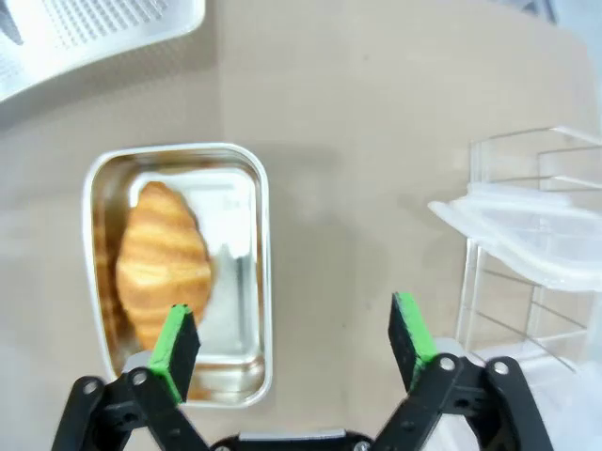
Operator: What distance is the spot at pixel (102, 387) from the camera at (inches)?
Robot: 3.2 inches
Operator: Give an estimate of the distance between the spot at pixel (381, 364) and the spot at pixel (511, 328). Give it in inches.
Robot: 5.7 inches
Operator: Find the distance between the spot at pixel (372, 175) and the camera. Give it in inches.
Robot: 10.8 inches
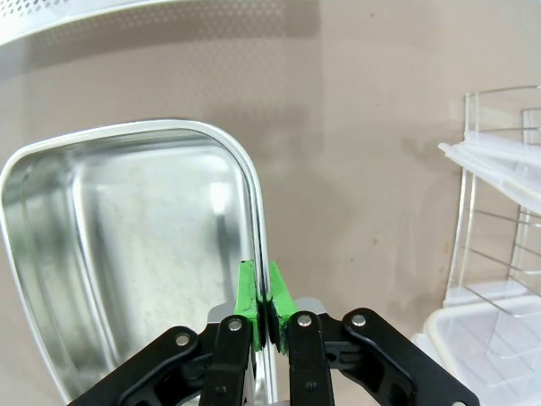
Operator: What distance is the spot at pixel (540, 175) from the camera at (inches)?
Robot: 11.5 inches
Operator: Give an estimate of the distance between the spot at pixel (540, 175) and the spot at pixel (357, 60). Give it in inches.
Robot: 10.4 inches
Operator: Find the distance between the spot at pixel (519, 171) and the camera. Give it in inches.
Robot: 11.4 inches
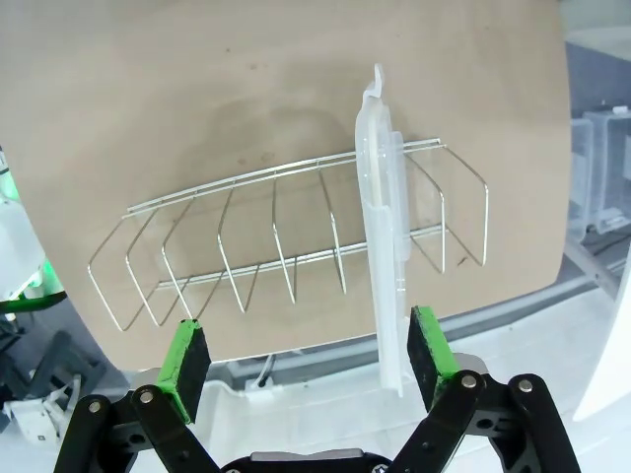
Operator: What distance is the spot at pixel (12, 209) from the camera at (inches)?
Robot: 16.4 inches
Operator: Give an estimate of the distance between the spot at pixel (64, 263) and the spot at pixel (12, 209). Give it in inches.
Robot: 8.6 inches
Operator: Find the distance between the spot at pixel (87, 87) and the camera. Give it in inches.
Robot: 10.4 inches
